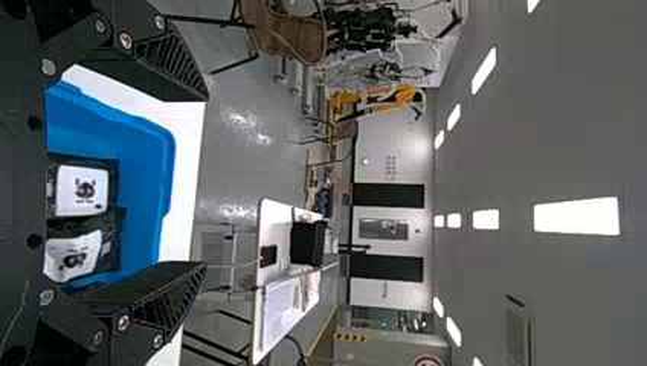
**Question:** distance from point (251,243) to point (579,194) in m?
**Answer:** Around 2.68 metres.

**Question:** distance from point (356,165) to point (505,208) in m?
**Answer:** Around 5.10 metres.

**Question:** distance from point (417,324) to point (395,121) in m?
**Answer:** Around 5.43 metres.

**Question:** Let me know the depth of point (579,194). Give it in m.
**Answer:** It's about 2.68 metres away.

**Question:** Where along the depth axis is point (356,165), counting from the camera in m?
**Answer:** The camera is 9.03 metres from point (356,165).

